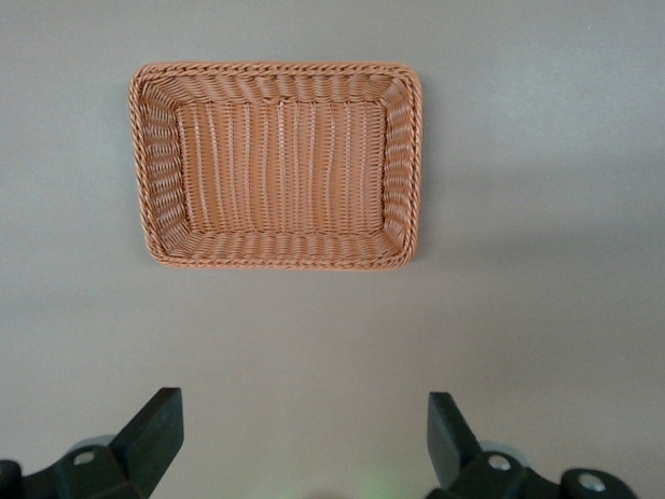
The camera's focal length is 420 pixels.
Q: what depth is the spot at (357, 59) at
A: roughly 530 millimeters
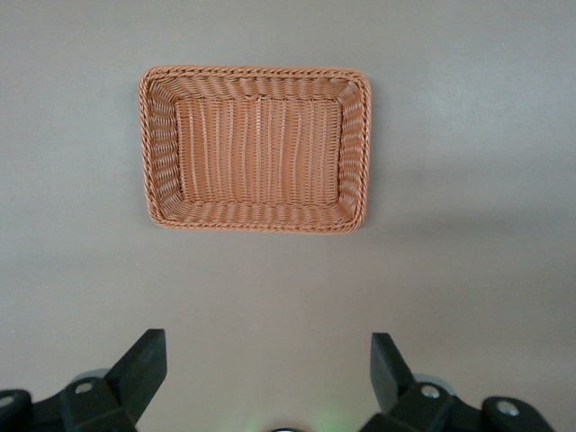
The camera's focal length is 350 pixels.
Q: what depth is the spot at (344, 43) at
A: roughly 547 millimeters
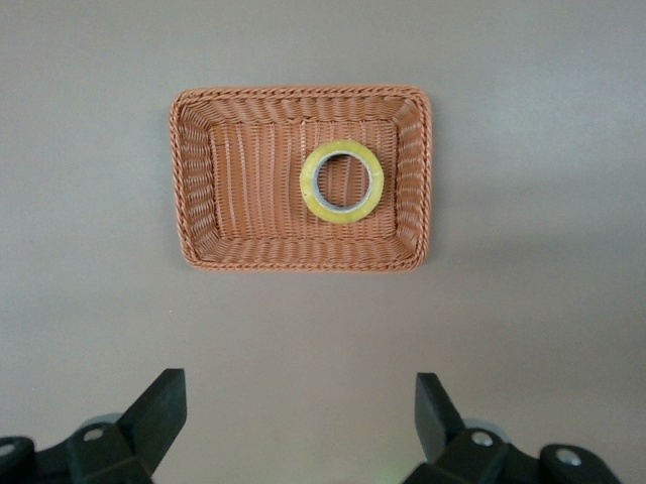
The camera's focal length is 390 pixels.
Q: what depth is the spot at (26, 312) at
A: roughly 639 millimeters
